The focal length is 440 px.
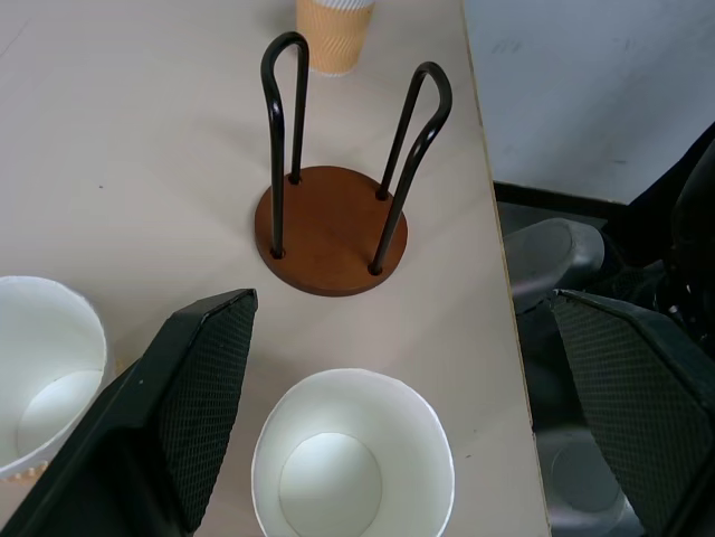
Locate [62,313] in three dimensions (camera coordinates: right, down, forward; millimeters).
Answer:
(-125, 19, 184)

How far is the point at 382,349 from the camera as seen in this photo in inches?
10.92

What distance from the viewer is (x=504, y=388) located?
10.92 inches

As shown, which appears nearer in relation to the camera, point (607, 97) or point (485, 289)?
point (485, 289)

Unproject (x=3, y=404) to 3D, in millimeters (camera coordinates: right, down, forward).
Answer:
(-165, 63, 202)

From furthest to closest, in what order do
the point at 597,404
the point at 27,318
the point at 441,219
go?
1. the point at 441,219
2. the point at 27,318
3. the point at 597,404

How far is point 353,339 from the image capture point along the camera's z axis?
0.28 m

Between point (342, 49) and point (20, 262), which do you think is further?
point (342, 49)

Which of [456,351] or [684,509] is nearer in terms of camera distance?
[684,509]

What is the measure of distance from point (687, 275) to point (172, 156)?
394 mm

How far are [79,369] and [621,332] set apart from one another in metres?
0.25

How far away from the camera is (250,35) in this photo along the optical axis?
1.327ft

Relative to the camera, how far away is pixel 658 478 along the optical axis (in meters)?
0.07

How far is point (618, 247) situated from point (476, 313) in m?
0.26

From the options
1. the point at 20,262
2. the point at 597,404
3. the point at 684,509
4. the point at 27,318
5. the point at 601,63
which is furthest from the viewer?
the point at 601,63

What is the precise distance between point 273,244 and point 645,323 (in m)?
0.23

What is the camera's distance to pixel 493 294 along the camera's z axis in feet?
1.01

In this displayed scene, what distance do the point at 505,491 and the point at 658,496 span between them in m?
0.20

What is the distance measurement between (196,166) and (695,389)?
32.1 centimetres

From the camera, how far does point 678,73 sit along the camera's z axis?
840 millimetres

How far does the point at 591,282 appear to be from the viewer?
0.45m

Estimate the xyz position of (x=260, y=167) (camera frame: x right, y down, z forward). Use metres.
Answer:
(-0.073, -0.077, 0.331)

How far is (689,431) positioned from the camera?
62 mm
